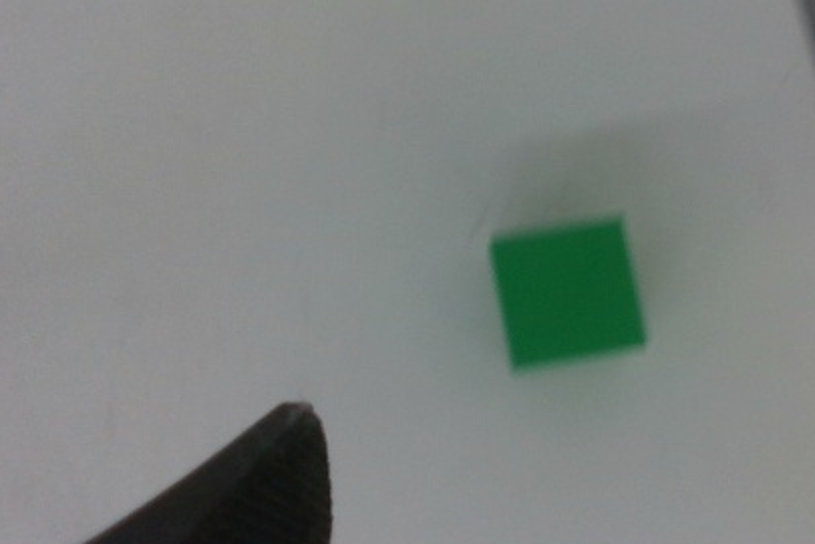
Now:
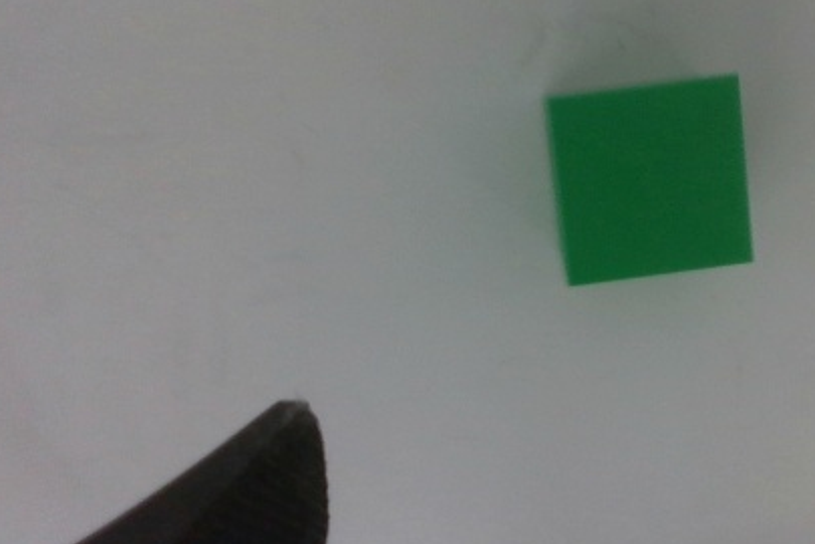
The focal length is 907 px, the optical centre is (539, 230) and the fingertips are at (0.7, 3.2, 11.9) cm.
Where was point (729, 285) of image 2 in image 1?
[636, 371]
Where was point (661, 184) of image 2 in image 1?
[575, 292]
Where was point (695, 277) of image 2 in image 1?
[609, 364]
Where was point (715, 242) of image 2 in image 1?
[618, 330]
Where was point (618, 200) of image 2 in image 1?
[545, 305]
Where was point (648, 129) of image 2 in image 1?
[562, 257]
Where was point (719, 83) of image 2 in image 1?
[607, 223]
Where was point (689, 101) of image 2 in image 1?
[593, 240]
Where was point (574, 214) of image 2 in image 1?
[513, 316]
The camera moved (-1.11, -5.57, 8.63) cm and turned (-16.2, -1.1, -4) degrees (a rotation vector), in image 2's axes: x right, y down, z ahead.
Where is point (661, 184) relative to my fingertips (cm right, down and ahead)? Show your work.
Match in image 1: (575, 292)
Lens distortion: small
With the camera's turn undone = (575, 292) rotated by (16.2, 1.1, 4) degrees = (598, 36)
Parallax in y = 36 - 184 = -148 px
Pixels from centre = 36 - 230 = -194 px
Depth = (focal length · move down - pixels from centre · move ahead) / parallax = (907 · (-5.57) - (-194) · 8.63) / (-148) = (-5051.99 - (-1674.22)) / (-148) = -3377.77 / (-148) = 22.8 cm
Right of the camera = (x - centre x) · depth / focal length = (661 - 539) · 22.8 / 907 = 3.1 cm
Down from the camera = (y - centre y) · depth / focal length = (184 - 230) · 22.8 / 907 = -1.2 cm
Offset = (right, down, depth) - fingertips = (3.1, -1.2, 22.8) - (0.7, 3.2, 11.9) = (2.4, -4.4, 10.9) cm
Between the fingers? no
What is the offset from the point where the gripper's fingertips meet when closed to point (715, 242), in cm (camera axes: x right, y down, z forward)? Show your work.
Match in image 1: (618, 330)
Lens distortion: small
With the camera's turn undone = (618, 330) rotated by (16.2, 1.1, 4) degrees = (638, 78)
Parallax in y = 78 - 242 = -164 px
Pixels from centre = 78 - 230 = -152 px
Depth = (focal length · move down - pixels from centre · move ahead) / parallax = (907 · (-5.57) - (-152) · 8.63) / (-164) = (-5051.99 - (-1311.76)) / (-164) = -3740.23 / (-164) = 22.8 cm
Right of the camera = (x - centre x) · depth / focal length = (715 - 539) · 22.8 / 907 = 4.4 cm
Down from the camera = (y - centre y) · depth / focal length = (242 - 230) · 22.8 / 907 = 0.3 cm
Offset = (right, down, depth) - fingertips = (4.4, 0.3, 22.8) - (0.7, 3.2, 11.9) = (3.7, -2.9, 10.9) cm
Between the fingers? no
